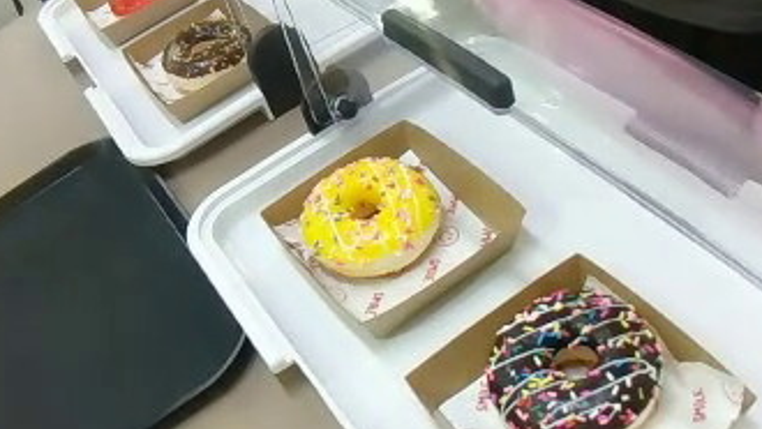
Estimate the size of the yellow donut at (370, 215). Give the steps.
Actual size ≈ 9.1 cm
Edge pixels: (314, 256), (428, 181)
Size in pixels = √((428 − 314)² + (256 − 181)²) = 136 px
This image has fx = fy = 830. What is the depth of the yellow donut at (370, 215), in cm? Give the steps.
Distance = focal length × actual size / size in pixels = 830 × 9.1 / 136 = 55.5 cm
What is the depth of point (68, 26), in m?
0.947
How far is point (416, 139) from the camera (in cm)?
60.2
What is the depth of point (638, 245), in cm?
50.8
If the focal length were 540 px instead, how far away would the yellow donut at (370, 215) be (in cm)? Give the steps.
Distance = focal length × actual size / size in pixels = 540 × 9.1 / 136 = 36.1 cm
